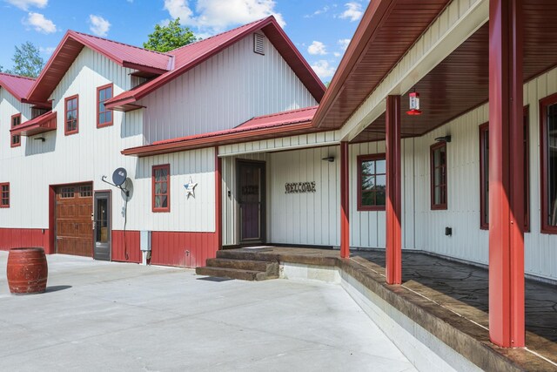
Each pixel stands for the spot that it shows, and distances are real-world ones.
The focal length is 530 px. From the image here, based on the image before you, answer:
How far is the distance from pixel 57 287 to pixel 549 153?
8665 mm

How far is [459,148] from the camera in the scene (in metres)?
8.73

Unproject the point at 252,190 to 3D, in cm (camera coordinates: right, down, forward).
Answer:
(-62, 10, 1270)

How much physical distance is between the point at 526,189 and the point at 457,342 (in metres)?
3.40

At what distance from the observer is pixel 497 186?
3396 millimetres

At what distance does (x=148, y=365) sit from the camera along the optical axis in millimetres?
4969

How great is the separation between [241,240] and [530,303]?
8123 millimetres

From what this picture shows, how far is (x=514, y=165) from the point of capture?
3.29 meters

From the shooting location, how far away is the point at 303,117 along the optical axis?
12.2 metres

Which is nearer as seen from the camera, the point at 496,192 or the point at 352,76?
the point at 496,192

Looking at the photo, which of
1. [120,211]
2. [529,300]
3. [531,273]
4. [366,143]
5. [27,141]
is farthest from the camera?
[27,141]

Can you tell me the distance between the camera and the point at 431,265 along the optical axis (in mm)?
8305

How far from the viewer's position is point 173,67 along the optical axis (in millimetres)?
14867

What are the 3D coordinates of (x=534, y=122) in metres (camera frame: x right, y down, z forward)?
(3.06, -0.76, 6.30)

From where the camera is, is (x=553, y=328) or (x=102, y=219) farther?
(x=102, y=219)

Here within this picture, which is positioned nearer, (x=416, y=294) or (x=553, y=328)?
(x=553, y=328)

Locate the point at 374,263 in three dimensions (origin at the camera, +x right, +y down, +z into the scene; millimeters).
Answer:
(1557, 1254, 8547)

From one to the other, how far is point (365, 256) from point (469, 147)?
277cm

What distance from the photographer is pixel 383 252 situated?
417 inches

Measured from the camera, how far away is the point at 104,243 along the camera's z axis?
1495 centimetres

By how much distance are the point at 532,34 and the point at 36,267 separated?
8247 mm

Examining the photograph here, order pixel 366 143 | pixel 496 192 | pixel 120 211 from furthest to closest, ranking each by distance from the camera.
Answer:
pixel 120 211 → pixel 366 143 → pixel 496 192

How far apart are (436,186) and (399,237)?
3992 millimetres
